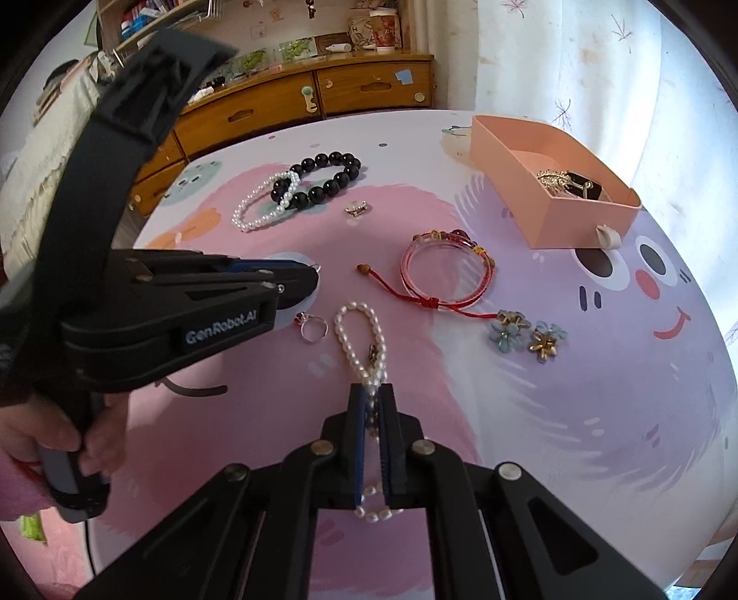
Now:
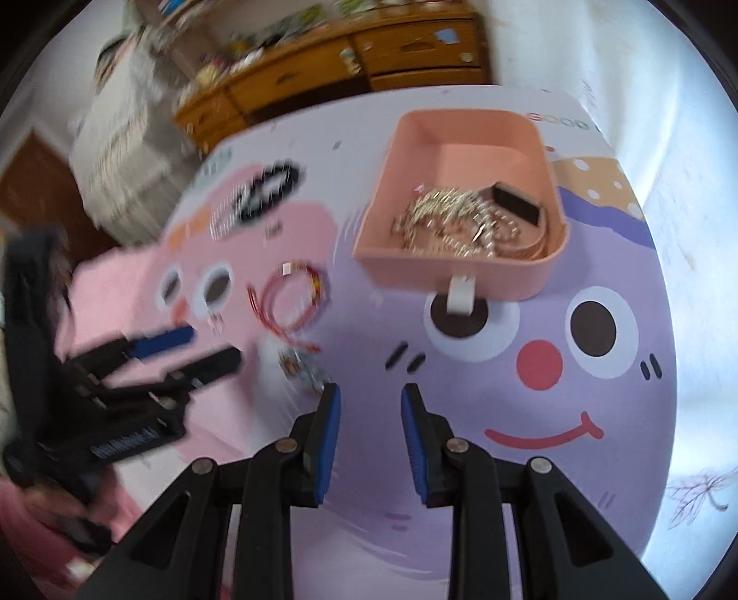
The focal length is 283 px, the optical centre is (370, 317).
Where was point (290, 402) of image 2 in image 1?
[522, 384]
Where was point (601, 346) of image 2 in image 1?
[661, 269]
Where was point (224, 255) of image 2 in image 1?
[281, 246]
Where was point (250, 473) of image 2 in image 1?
on the gripper
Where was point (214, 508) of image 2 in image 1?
on the gripper
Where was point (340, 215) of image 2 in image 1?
[444, 195]
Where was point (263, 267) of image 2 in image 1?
[371, 246]
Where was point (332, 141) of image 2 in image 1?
[373, 142]
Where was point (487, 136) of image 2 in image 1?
[526, 144]
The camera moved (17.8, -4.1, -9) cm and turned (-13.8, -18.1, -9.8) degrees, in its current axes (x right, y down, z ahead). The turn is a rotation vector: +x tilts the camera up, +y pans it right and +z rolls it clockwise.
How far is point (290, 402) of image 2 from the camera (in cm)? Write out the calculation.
In image 1: (522, 384)
Lens distortion: too large to triangulate
Depth ~ 20.2 cm
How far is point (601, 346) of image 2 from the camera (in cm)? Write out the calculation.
In image 1: (661, 269)
Lens distortion: too large to triangulate
Depth ~ 14.5 cm
